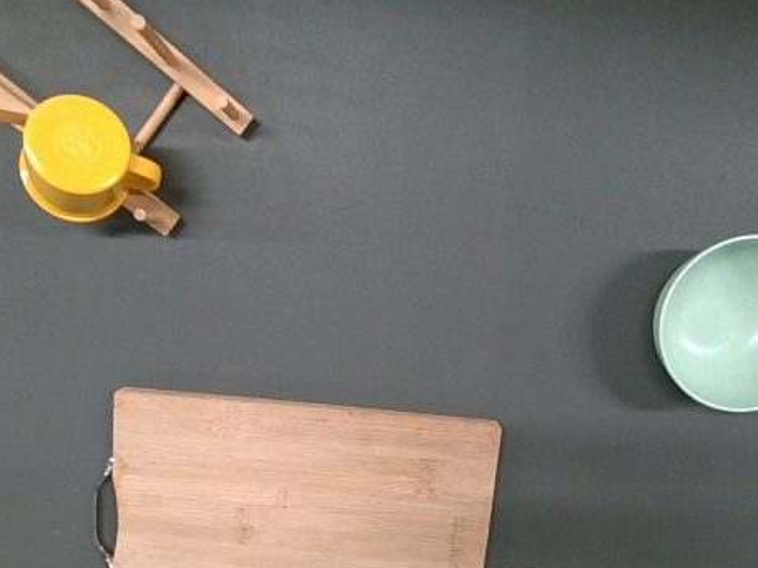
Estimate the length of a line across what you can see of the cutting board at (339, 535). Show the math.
Actual size ≈ 32.6 cm
Opposite edges: (119, 515), (487, 549)
Size in the image = √((487 - 119)² + (549 - 515)²) = 370 px
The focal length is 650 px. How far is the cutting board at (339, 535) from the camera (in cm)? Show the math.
Depth = focal length × actual size / size in the image = 650 × 32.6 / 370 = 57.3 cm
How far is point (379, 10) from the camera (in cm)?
50.5
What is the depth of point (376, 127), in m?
0.519
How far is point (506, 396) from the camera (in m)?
0.553
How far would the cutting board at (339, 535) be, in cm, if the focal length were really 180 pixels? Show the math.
Depth = focal length × actual size / size in the image = 180 × 32.6 / 370 = 15.9 cm
